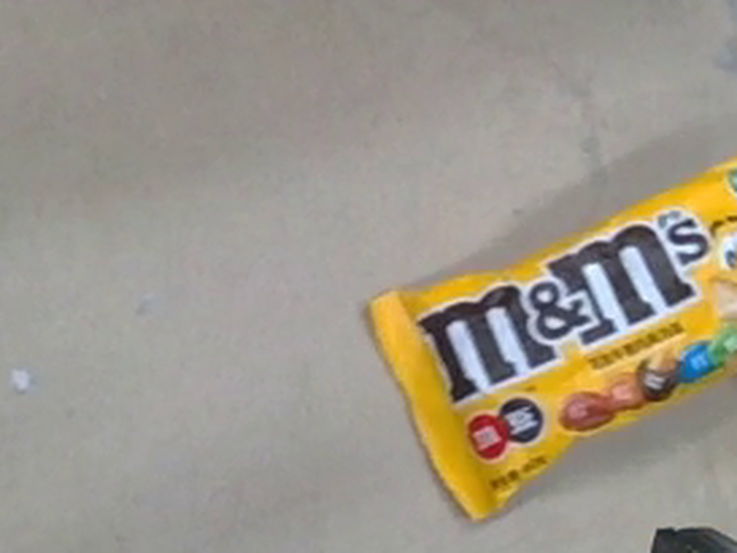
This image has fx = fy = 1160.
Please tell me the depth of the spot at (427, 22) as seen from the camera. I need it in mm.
358
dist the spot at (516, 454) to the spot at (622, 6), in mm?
166
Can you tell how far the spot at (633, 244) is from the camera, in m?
0.318
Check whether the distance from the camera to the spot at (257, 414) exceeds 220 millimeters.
yes
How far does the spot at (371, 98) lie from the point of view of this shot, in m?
0.343
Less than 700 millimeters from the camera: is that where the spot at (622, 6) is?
yes
